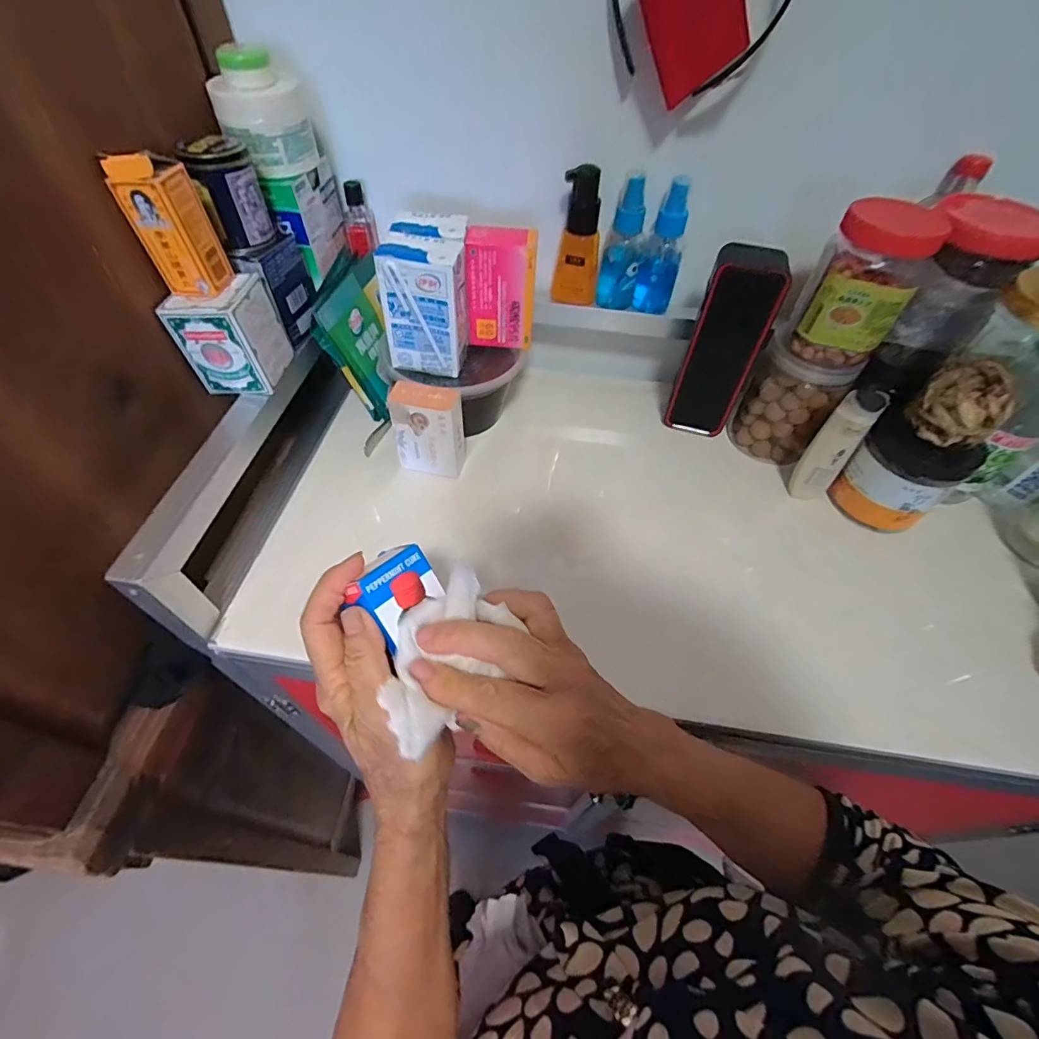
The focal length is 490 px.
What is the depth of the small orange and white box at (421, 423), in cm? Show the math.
Edges: (426, 384), (426, 474)
True size ~ 8.4 cm
Size in pixels = 474 - 384 = 90 px
Distance from the camera = focal length * true size / size in pixels = 490 * 8.4 / 90 = 45.7 cm
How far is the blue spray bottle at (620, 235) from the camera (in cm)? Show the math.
Edges: (637, 174), (610, 310)
True size ~ 13.5 cm
Size in pixels = sqrt((637 - 610)**2 + (310 - 174)**2) = 139 px
Distance from the camera = focal length * true size / size in pixels = 490 * 13.5 / 139 = 47.6 cm
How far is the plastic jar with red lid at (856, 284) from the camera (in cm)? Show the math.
Edges: (907, 200), (817, 368)
True size ~ 15.5 cm
Size in pixels = sqrt((907 - 817)**2 + (368 - 200)**2) = 191 px
Distance from the camera = focal length * true size / size in pixels = 490 * 15.5 / 191 = 39.8 cm
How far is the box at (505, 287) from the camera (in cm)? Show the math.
Edges: (501, 226), (495, 347)
True size ~ 11.1 cm
Size in pixels = sqrt((501 - 495)**2 + (347 - 226)**2) = 121 px
Distance from the camera = focal length * true size / size in pixels = 490 * 11.1 / 121 = 45.0 cm
